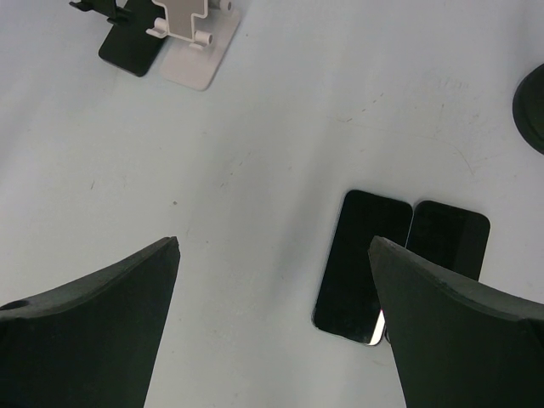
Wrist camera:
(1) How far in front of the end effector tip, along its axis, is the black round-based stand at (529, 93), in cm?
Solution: Approx. 21.7 centimeters.
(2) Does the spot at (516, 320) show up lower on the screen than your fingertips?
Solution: Yes.
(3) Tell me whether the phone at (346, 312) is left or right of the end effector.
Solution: The answer is right.
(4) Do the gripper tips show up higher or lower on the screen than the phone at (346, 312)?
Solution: The gripper tips are higher in the photo.
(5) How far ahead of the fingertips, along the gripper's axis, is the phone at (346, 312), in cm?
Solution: Still 4.3 centimeters.
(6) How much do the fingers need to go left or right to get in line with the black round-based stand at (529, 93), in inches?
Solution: Around 10.2 inches to the right.
